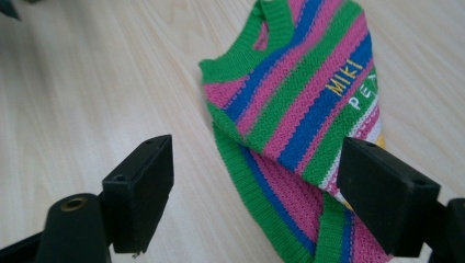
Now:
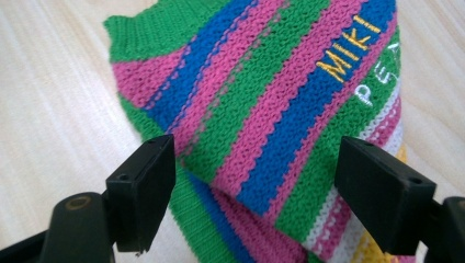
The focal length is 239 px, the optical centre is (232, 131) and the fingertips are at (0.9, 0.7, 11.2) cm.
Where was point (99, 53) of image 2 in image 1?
[189, 81]
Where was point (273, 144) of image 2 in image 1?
[299, 131]
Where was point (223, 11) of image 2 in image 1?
[269, 56]
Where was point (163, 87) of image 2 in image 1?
[233, 98]
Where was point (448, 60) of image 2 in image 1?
[413, 88]
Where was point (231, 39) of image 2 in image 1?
[274, 72]
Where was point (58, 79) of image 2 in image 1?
[162, 95]
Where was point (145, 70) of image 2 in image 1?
[223, 88]
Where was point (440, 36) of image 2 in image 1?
[407, 73]
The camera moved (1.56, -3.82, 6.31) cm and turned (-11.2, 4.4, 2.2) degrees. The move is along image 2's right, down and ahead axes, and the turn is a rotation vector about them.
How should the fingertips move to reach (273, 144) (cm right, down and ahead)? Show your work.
In image 1: (299, 131)
Lens distortion: small
With the camera's turn undone = (299, 131) rotated by (11.2, -4.4, -2.2) degrees = (280, 82)
Shift in y = 82 - 144 = -62 px
Pixels from centre = 82 - 131 = -49 px
Depth = (focal length * move down - pixels from centre * move ahead) / shift = (239 * (-3.82) - (-49) * 6.31) / (-62) = (-912.98 - (-309.19)) / (-62) = -603.79 / (-62) = 9.7 cm
Right of the camera = (x - centre x) * depth / focal length = (273 - 232) * 9.7 / 239 = 1.7 cm
Down from the camera = (y - centre y) * depth / focal length = (144 - 131) * 9.7 / 239 = 0.5 cm
From the fingertips = (right, down, depth) - fingertips = (1.7, 0.5, 9.7) - (0.9, 0.7, 11.2) = (0.8, -0.2, -1.5) cm
Would closing now pinch that exact spot? yes
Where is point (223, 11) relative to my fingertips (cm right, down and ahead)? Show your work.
In image 1: (269, 56)
Lens distortion: small, but the point shifts too little to triangulate reliably
Depth by eye ~ 12.1 cm
Right of the camera = (x - centre x) * depth / focal length = (223 - 232) * 12.1 / 239 = -0.5 cm
Down from the camera = (y - centre y) * depth / focal length = (11 - 131) * 12.1 / 239 = -6.1 cm
From the fingertips = (right, down, depth) - fingertips = (-0.5, -6.1, 12.1) - (0.9, 0.7, 11.2) = (-1.4, -6.8, 0.9) cm
Would closing now pinch that exact spot? no
